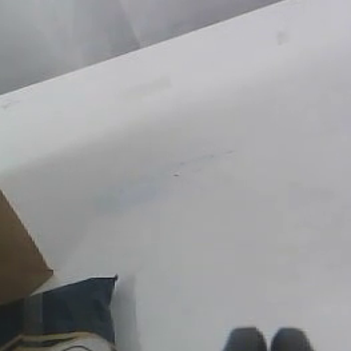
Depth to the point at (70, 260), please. 44 centimetres
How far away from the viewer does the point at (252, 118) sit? 52 centimetres
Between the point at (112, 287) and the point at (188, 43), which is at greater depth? The point at (188, 43)
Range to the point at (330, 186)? 41 centimetres
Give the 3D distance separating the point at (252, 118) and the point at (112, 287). 20 centimetres
